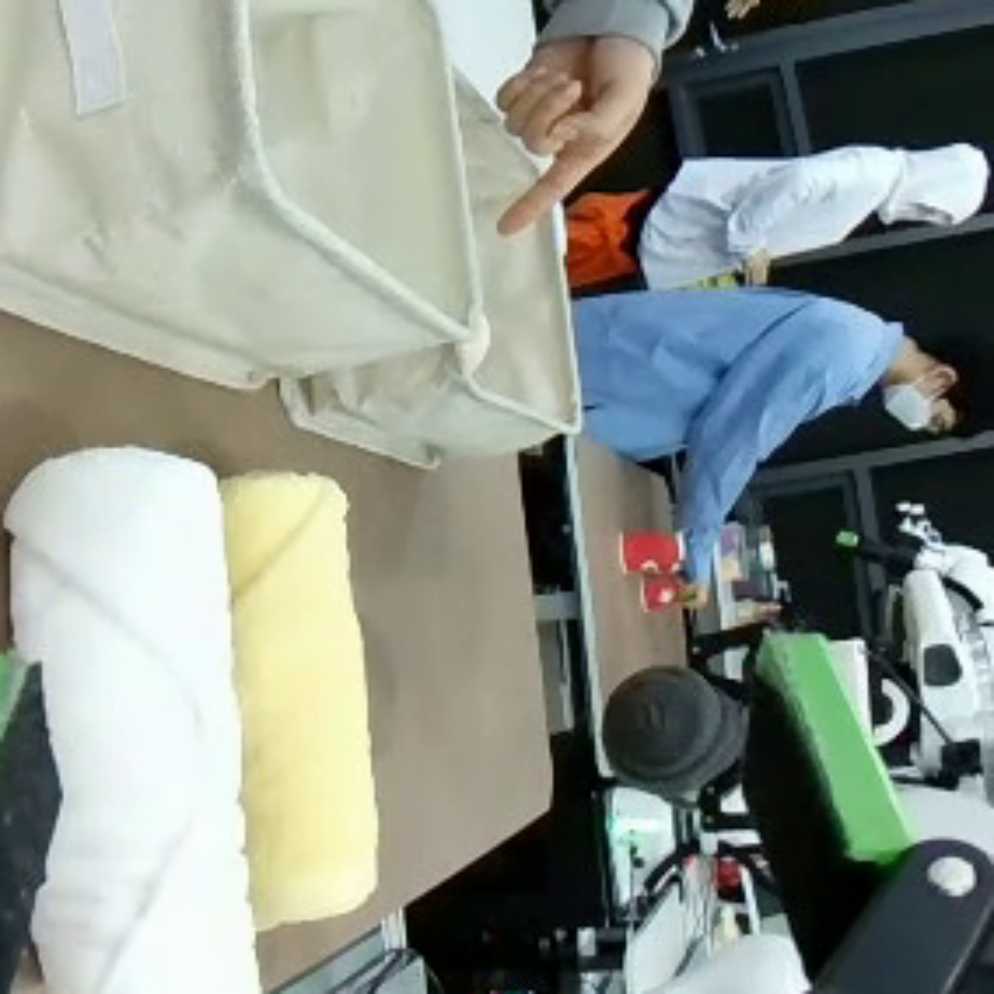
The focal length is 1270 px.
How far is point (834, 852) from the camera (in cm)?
10.8
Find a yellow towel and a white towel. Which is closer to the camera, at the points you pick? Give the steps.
Yellow towel: pixel (295, 635), depth ≈ 57.0 cm
White towel: pixel (117, 530), depth ≈ 44.1 cm
Compare the depths: 44.1 < 57.0
Closer to the camera: white towel
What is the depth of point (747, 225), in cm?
291.2
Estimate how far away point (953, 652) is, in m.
0.68
